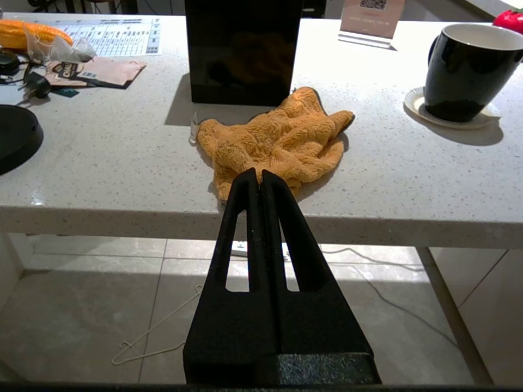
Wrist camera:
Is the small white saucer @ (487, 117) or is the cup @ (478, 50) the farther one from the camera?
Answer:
The small white saucer.
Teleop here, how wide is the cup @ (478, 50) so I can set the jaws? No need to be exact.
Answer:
Around 10cm.
